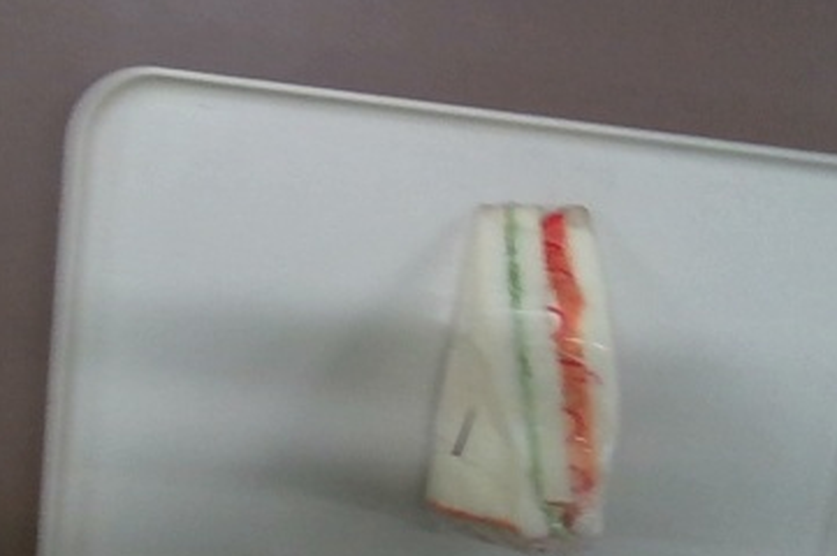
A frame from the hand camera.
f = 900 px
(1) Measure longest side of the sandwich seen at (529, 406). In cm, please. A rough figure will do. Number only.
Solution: 15
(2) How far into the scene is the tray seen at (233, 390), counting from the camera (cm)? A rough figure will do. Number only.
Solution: 40
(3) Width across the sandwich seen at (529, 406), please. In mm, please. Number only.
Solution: 75
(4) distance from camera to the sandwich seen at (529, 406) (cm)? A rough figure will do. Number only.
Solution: 39
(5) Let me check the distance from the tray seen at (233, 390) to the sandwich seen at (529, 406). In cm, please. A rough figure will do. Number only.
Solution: 13
